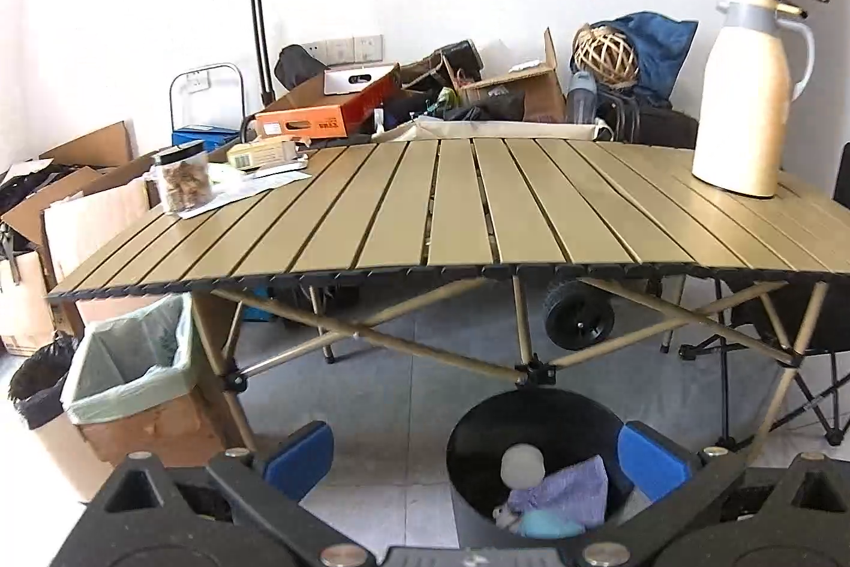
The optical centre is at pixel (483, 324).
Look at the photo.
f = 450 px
(1) how far is the white ball from the camera along each axis (x right, y down, z forward)? give three numbers in millimetres.
Solution: (62, 212, 598)
